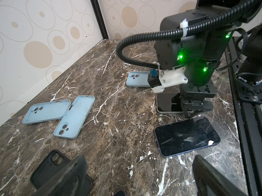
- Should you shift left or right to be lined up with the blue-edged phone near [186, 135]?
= right
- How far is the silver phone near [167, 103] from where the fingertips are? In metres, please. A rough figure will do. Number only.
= 0.27
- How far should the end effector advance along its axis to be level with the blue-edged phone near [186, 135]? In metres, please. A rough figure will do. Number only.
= 0.14
